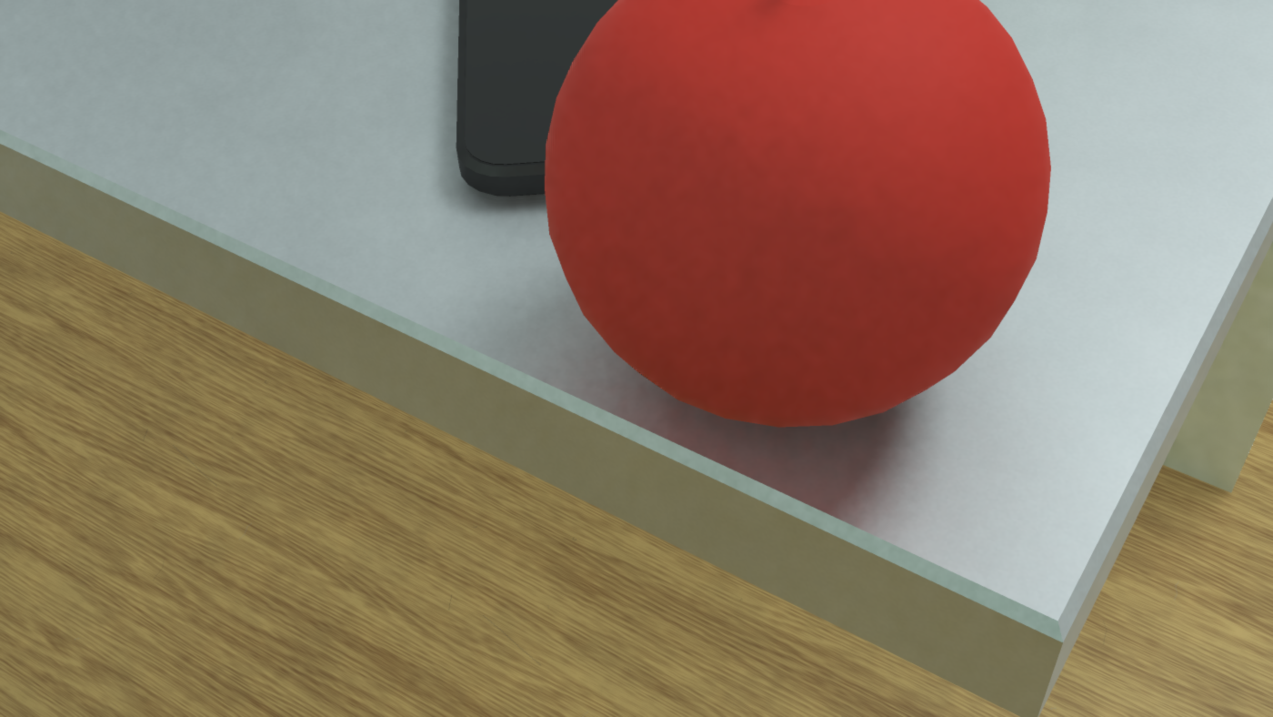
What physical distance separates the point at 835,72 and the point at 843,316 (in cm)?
3.5

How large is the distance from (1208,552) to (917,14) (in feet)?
4.098

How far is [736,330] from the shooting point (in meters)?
0.216

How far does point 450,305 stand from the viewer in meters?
0.283

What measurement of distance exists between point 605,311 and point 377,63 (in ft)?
0.435

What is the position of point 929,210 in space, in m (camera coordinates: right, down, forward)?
(0.042, -0.021, 0.209)

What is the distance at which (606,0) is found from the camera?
336 millimetres

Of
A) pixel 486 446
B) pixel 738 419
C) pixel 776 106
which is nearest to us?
pixel 776 106

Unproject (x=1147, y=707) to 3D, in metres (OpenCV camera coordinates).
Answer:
(0.431, 0.294, 1.243)

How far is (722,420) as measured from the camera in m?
0.261

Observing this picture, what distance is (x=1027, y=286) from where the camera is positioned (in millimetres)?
281

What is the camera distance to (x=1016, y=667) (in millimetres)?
243

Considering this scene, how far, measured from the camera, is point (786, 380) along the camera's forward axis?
22.2cm

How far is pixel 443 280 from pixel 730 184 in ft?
0.312

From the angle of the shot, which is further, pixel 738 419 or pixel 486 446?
pixel 486 446

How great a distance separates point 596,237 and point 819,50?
4.3 cm

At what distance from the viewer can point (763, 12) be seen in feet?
0.704

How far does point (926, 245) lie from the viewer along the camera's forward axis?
21.0 centimetres

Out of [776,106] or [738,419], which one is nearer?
[776,106]

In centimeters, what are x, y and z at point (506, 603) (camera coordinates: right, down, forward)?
(-11.7, 22.2, 133.2)

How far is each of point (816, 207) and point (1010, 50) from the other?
1.84 inches

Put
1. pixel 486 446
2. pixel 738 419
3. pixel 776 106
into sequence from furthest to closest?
1. pixel 486 446
2. pixel 738 419
3. pixel 776 106

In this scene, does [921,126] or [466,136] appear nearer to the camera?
[921,126]
